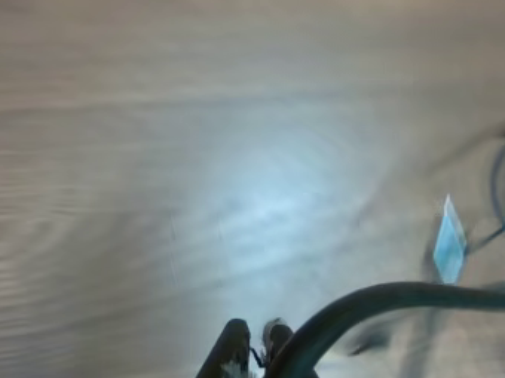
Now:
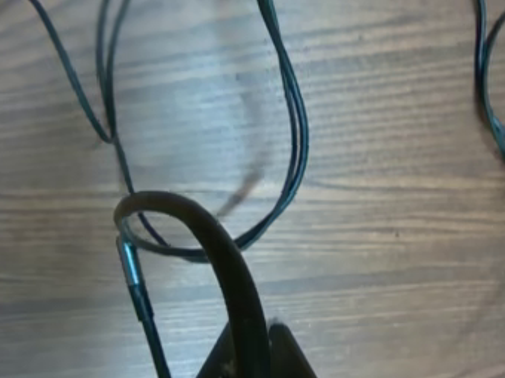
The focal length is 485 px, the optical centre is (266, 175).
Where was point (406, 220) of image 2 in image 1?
[475, 371]
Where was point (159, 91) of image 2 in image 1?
[243, 278]
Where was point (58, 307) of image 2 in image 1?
out of view
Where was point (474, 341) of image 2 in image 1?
out of view
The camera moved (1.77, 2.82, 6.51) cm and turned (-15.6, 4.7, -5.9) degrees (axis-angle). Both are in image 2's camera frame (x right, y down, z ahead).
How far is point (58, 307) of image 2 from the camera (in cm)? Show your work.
Match in image 1: out of view, so can't triangulate
Depth ≈ 31.3 cm
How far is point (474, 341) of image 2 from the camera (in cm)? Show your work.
Match in image 1: out of view, so can't triangulate
Depth ≈ 39.3 cm
